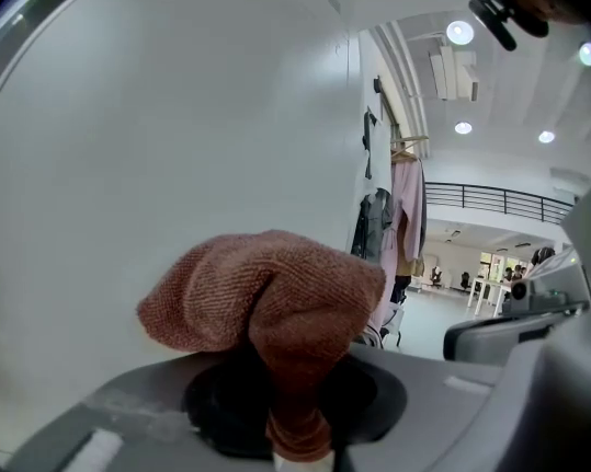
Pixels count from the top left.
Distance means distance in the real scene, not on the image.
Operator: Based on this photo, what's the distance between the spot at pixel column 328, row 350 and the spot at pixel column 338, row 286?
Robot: around 2.8 centimeters
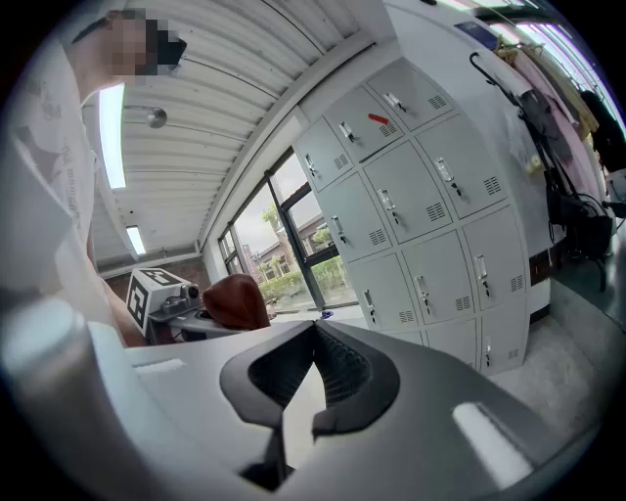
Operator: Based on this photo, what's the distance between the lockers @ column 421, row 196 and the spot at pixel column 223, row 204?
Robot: around 309.7 centimeters
